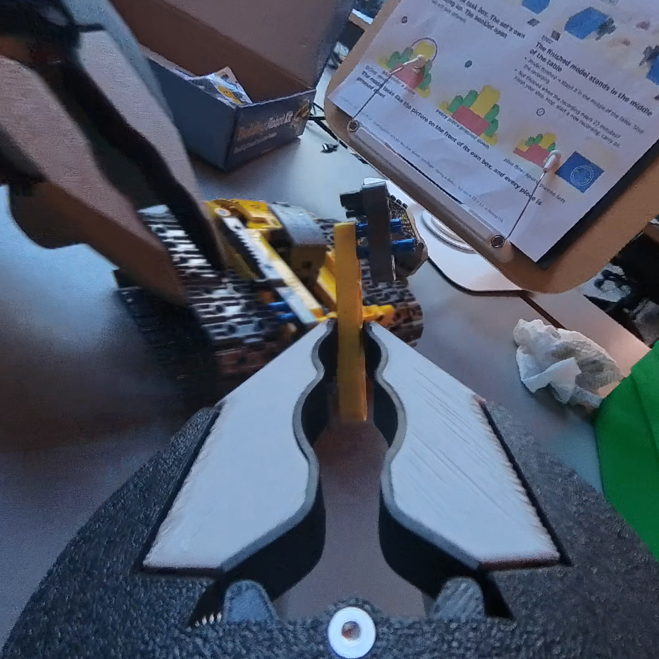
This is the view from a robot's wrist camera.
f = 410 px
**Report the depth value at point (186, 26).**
569 mm

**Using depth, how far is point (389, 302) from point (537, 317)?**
314 mm

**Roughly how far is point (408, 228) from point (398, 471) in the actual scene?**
350 mm

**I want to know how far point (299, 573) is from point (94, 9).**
222 mm

